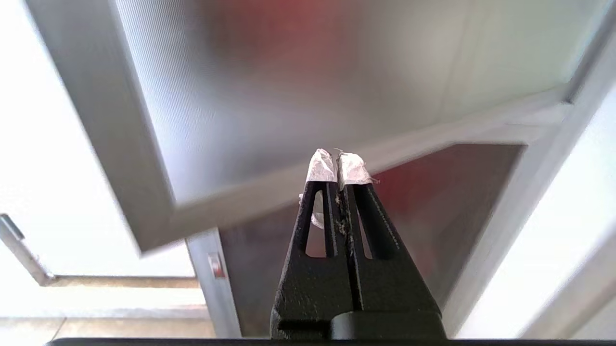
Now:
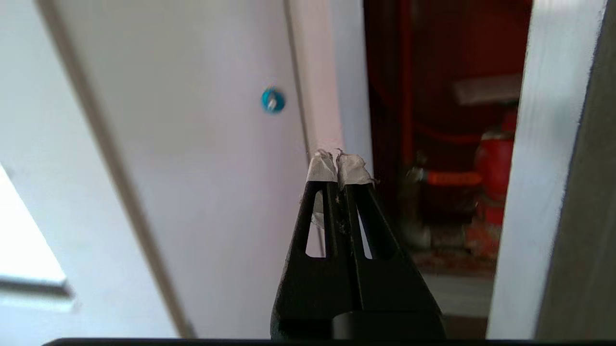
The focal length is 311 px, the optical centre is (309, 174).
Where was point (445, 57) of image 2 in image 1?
out of view
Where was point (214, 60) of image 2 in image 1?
out of view
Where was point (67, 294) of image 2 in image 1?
out of view
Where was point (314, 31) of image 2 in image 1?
out of view
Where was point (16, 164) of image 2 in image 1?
out of view
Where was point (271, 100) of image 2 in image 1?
out of view
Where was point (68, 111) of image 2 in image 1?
out of view
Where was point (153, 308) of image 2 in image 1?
out of view
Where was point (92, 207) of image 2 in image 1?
out of view
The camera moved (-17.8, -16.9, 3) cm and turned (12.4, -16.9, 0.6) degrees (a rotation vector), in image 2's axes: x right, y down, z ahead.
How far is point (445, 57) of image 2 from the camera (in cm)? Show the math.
Same point in image 1: out of view, so can't triangulate
Depth ≈ 43.8 cm
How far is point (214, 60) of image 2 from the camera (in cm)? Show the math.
Same point in image 1: out of view, so can't triangulate
Depth ≈ 61.4 cm
